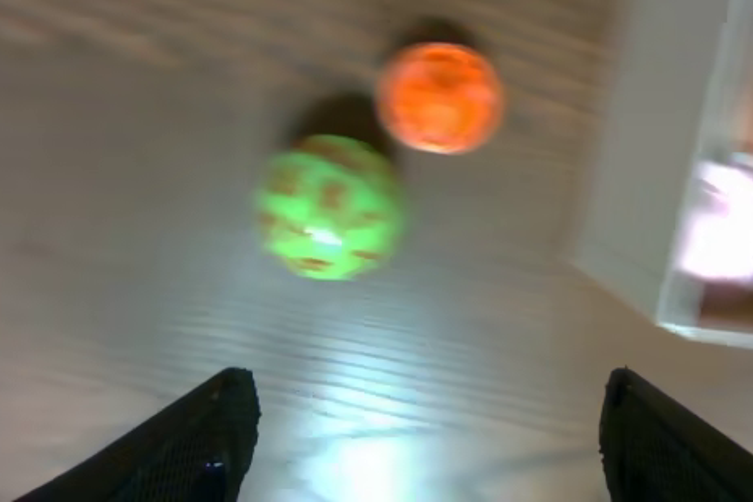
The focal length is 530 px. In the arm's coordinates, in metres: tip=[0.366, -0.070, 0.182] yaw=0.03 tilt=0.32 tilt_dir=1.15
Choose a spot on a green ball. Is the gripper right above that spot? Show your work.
Green ball: pixel (331, 191)
Where the gripper would land: (372, 237)
Error right in the image ≈ -0.016 m
Error up in the image ≈ 0.020 m
Image right, in the arm's axes = (cos(yaw), sin(yaw)) = (cos(0.03), sin(0.03)) = (1.000, 0.030)
Image up, in the arm's axes = (-sin(yaw), cos(yaw)) = (-0.030, 1.000)
Move = error right × image right + error up × image up = -0.016 × (1.000, 0.030) + 0.020 × (-0.030, 1.000) = (-0.017, 0.020) m
Goal = tip + move = (0.366, -0.070) + (-0.017, 0.020) = (0.349, -0.050) m
Distance to move = √((-0.017)² + 0.020²) = 0.026 m
Lined up (within 0.02 m)? 0.026 ≥ 0.02, so no
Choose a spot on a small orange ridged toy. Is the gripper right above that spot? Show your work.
Small orange ridged toy: pixel (439, 106)
Where the gripper would land: (372, 237)
Error right in the image ≈ 0.035 m
Error up in the image ≈ 0.056 m
Image right, in the arm's axes = (cos(yaw), sin(yaw)) = (cos(0.03), sin(0.03)) = (1.000, 0.030)
Image up, in the arm's axes = (-sin(yaw), cos(yaw)) = (-0.030, 1.000)
Move = error right × image right + error up × image up = 0.035 × (1.000, 0.030) + 0.056 × (-0.030, 1.000) = (0.033, 0.057) m
Goal = tip + move = (0.366, -0.070) + (0.033, 0.057) = (0.399, -0.013) m
Distance to move = √(0.033² + 0.057²) = 0.066 m
Lined up (within 0.02 m)? 0.066 ≥ 0.02, so no
